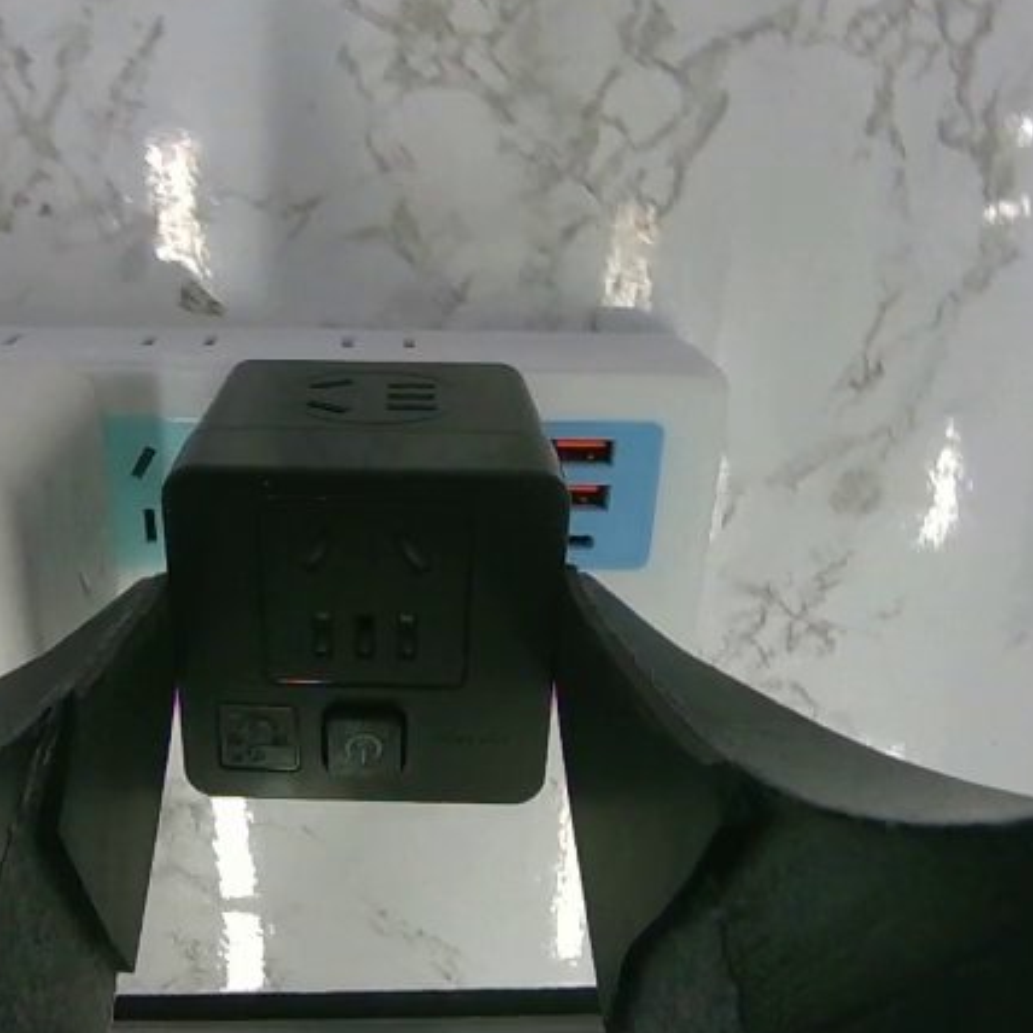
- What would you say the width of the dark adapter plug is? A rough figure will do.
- Around 6 centimetres, I'd say.
